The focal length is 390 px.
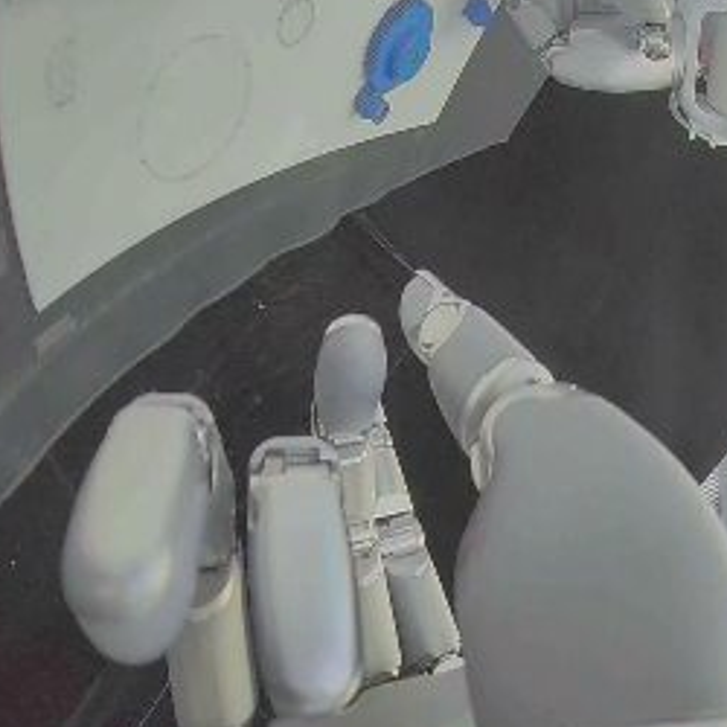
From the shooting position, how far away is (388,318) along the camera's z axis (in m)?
0.87

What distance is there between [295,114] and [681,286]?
1.06m

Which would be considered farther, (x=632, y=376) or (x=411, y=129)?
(x=632, y=376)

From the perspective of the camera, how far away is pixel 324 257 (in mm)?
852

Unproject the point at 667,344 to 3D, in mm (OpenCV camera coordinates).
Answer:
(827, -71, 865)

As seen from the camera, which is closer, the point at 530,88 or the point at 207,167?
the point at 207,167

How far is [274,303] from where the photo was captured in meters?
0.78

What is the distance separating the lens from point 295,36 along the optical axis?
0.19 m

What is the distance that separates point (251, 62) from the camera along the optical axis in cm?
18.4

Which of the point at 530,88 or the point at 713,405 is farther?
the point at 713,405

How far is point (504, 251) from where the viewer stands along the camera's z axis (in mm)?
957

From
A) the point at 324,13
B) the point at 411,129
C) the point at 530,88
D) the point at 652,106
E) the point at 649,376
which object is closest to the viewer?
the point at 324,13

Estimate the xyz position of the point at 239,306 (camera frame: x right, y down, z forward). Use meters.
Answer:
(-0.234, -0.088, 0.741)

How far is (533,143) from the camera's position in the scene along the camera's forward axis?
86.9cm

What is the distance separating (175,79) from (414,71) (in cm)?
18.0

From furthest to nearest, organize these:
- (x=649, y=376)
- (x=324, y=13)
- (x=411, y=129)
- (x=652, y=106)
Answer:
(x=649, y=376) → (x=652, y=106) → (x=411, y=129) → (x=324, y=13)

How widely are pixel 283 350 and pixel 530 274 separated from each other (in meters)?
0.63

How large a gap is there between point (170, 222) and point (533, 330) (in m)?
0.95

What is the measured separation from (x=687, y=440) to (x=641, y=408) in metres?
0.20

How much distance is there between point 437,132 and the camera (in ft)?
1.51

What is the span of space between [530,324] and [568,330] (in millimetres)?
106

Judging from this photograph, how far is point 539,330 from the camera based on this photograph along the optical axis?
0.98 metres

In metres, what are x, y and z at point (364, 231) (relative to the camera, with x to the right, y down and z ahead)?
(-0.003, -0.248, 0.919)
